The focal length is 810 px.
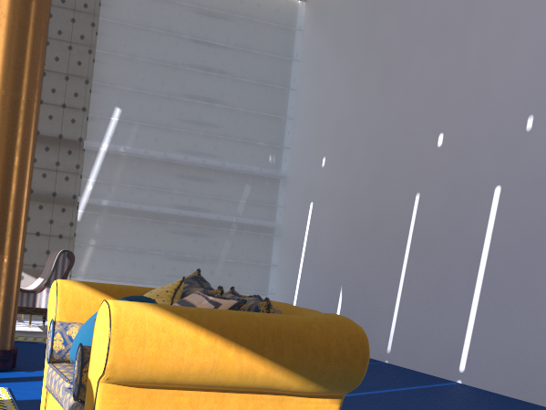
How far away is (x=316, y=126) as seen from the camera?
13040mm

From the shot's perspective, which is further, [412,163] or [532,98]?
[412,163]

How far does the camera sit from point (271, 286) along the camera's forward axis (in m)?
13.7

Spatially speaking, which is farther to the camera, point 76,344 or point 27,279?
point 27,279

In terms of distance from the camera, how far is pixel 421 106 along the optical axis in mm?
10286

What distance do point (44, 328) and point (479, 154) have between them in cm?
551

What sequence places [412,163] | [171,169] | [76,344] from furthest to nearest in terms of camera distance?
[171,169], [412,163], [76,344]

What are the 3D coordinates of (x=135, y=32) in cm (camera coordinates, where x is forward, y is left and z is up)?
(1291, 217, 270)

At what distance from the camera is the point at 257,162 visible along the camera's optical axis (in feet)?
44.8

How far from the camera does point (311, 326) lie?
9.66 ft

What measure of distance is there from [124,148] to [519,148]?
6.51 meters

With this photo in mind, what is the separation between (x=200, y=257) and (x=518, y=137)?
6.19 m

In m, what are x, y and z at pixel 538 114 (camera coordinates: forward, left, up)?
(8.27, -2.66, 0.90)

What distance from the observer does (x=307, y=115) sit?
13.4m

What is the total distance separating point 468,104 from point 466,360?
9.50 feet

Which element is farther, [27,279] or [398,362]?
[27,279]

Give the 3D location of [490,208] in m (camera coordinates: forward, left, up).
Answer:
(8.74, -2.33, -0.04)

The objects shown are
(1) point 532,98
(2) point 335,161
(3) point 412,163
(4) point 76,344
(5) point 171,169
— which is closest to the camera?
(4) point 76,344

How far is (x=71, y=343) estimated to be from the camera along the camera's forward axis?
3.84 metres

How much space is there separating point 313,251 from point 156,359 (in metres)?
9.94

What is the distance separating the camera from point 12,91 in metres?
6.19

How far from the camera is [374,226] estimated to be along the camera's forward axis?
11.0m

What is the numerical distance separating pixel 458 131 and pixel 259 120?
192 inches
